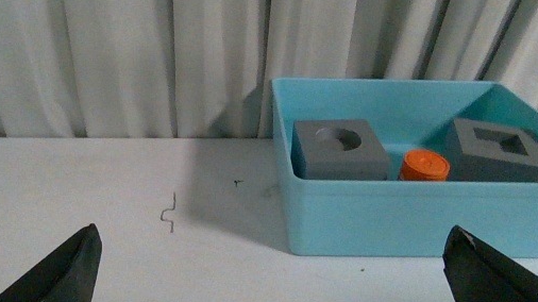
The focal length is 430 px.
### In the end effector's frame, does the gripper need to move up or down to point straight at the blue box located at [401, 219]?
Down

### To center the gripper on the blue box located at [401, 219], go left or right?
Right

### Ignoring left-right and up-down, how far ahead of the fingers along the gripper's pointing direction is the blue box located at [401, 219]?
About 9.3 in

